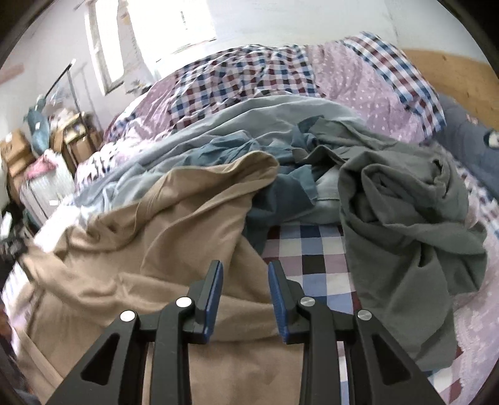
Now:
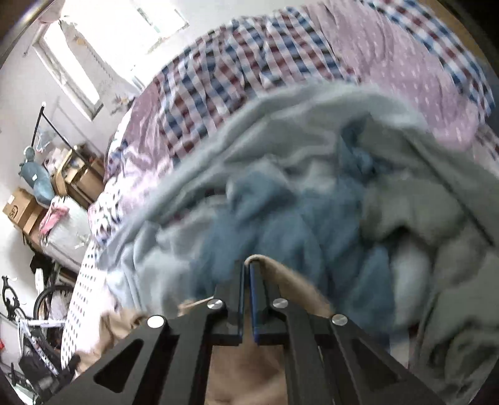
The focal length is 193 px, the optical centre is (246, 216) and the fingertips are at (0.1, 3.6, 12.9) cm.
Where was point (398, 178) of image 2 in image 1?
[335, 149]
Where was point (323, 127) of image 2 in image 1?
[288, 121]
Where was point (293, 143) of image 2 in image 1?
[264, 129]
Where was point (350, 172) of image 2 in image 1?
[298, 145]
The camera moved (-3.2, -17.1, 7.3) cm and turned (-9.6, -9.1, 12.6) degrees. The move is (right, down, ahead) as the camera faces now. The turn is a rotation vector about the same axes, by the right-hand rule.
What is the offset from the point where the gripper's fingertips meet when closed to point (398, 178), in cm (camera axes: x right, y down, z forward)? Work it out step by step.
In image 1: (335, 149)
Lens distortion: too large to triangulate
Estimated depth ≈ 20.7 cm
Right of the camera ≈ 21.8 cm
Down from the camera ≈ -5.4 cm
Offset = (right, down, depth) − fingertips = (21.8, -5.4, 20.7) − (0.1, 3.6, 12.9) = (21.7, -9.0, 7.8) cm
Would the fingertips close on that exact spot? no
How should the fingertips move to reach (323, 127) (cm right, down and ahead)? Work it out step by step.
In image 1: (288, 121)
Lens distortion: too large to triangulate
Estimated depth ≈ 27.6 cm
Right of the camera ≈ 12.9 cm
Down from the camera ≈ -14.8 cm
Offset = (right, down, depth) − fingertips = (12.9, -14.8, 27.6) − (0.1, 3.6, 12.9) = (12.8, -18.4, 14.7) cm
Would the fingertips close on that exact spot? no
